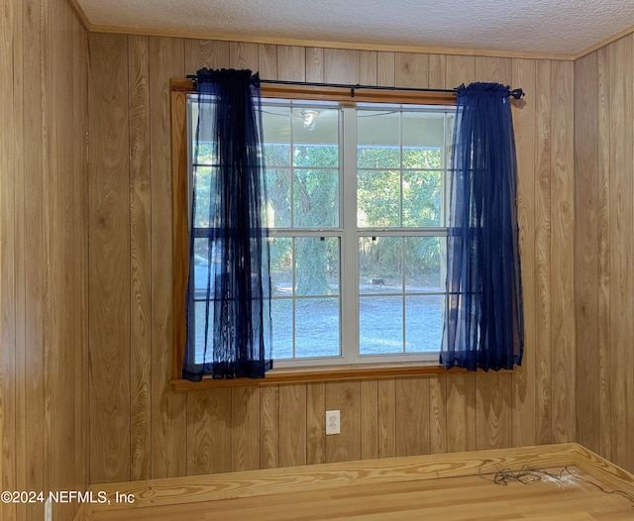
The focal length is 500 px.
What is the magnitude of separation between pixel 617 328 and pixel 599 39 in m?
1.64

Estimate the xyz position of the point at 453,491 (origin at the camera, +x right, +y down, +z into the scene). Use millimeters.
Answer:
(754, 1281, 2744)

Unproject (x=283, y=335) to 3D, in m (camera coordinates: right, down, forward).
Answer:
(-0.19, 0.43, 2.85)

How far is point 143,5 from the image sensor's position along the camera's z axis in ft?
7.78

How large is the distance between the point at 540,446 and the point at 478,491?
61cm

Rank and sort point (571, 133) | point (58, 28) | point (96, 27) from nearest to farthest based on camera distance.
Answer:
point (58, 28)
point (96, 27)
point (571, 133)

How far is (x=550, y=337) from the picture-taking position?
3.10 metres

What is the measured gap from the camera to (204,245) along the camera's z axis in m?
2.64

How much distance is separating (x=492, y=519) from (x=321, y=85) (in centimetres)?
243

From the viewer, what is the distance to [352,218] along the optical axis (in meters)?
2.89

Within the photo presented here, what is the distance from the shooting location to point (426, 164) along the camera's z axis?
297cm

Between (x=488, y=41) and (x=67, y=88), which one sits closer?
(x=67, y=88)

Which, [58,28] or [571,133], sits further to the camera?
[571,133]

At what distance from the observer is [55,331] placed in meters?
2.05

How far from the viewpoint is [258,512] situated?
8.33 feet

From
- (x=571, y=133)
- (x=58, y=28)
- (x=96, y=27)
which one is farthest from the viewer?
(x=571, y=133)

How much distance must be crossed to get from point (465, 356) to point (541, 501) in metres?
0.83

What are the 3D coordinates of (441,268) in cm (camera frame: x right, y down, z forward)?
(76, 5, 302)

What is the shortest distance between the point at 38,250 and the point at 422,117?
217 cm

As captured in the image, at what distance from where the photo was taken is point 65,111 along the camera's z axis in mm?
2203

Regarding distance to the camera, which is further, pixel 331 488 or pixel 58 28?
pixel 331 488

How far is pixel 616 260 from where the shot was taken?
2.80m

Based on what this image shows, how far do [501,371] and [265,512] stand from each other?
63.2 inches
